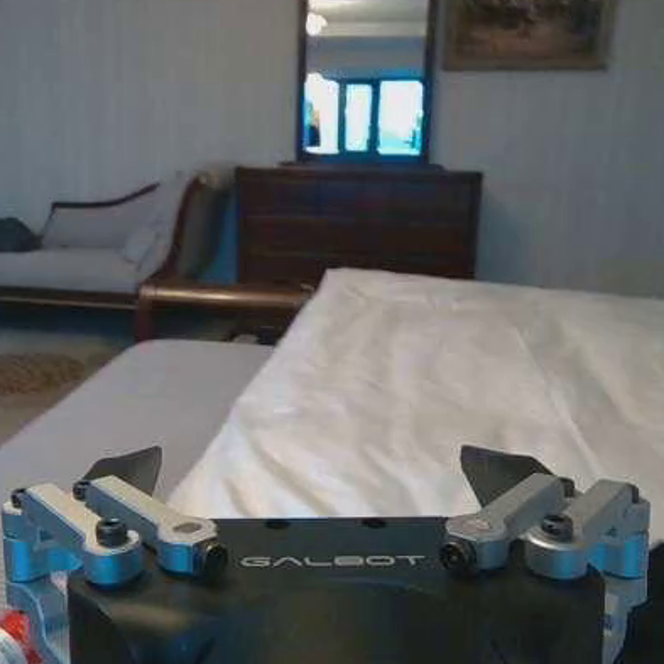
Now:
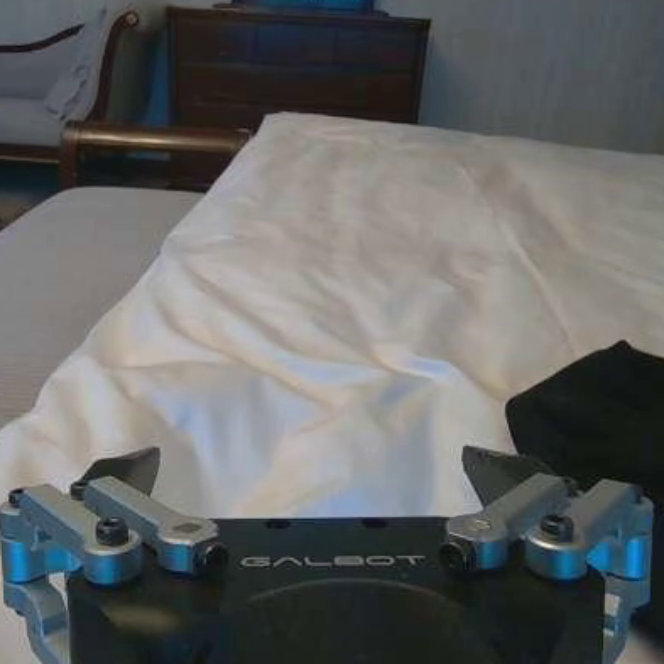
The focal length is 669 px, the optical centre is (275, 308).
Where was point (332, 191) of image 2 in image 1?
[390, 358]
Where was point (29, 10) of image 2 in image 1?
[113, 172]
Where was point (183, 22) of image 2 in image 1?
[250, 180]
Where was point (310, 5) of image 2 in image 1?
[368, 162]
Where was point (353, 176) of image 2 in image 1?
[411, 340]
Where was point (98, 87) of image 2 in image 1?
[172, 239]
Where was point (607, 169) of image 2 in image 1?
out of view
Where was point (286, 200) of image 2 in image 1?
[346, 367]
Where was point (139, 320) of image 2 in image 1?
[210, 500]
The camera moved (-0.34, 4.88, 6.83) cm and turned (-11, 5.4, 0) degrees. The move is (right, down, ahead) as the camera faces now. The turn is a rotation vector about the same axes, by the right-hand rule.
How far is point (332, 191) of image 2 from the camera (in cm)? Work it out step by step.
In image 1: (390, 358)
Lens distortion: small
Without the rotation = (390, 358) rotated by (11, -5.4, 0) degrees = (326, 229)
Disparity in y = 229 - 191 = 38 px
Pixels from centre = 229 - 308 = -79 px
Depth = (focal length * move down - pixels from centre * move ahead) / disparity = (669 * 4.88 - (-79) * 6.83) / 38 = (3264.72 - (-539.57)) / 38 = 3804.29 / 38 = 100.1 cm
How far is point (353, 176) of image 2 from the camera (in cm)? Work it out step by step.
In image 1: (411, 340)
Lens distortion: small
Without the rotation = (411, 340) rotated by (11, -5.4, 0) degrees = (347, 211)
Disparity in y = 211 - 176 = 35 px
Pixels from centre = 211 - 308 = -97 px
Depth = (focal length * move down - pixels from centre * move ahead) / disparity = (669 * 4.88 - (-97) * 6.83) / 35 = (3264.72 - (-662.51)) / 35 = 3927.23 / 35 = 112.2 cm
